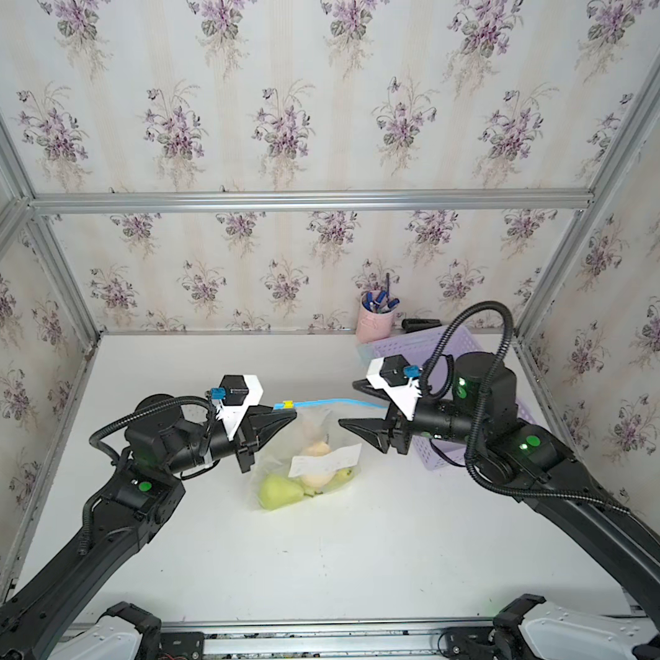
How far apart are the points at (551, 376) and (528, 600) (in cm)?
67.8
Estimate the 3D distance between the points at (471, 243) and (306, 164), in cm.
44.0
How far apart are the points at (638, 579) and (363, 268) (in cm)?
86.0
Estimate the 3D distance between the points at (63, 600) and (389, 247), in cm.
95.2
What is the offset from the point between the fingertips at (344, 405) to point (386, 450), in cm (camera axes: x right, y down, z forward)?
5.1, 5.8, -5.3
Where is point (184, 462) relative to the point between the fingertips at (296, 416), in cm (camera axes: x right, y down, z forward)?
-14.9, 5.6, -5.6
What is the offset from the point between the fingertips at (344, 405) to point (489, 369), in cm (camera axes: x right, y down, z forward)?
15.7, -5.2, -13.9
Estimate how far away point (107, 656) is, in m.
0.573
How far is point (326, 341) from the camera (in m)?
1.251
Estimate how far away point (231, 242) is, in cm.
107.1
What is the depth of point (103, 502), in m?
0.541
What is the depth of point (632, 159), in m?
0.889
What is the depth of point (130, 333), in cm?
125.2
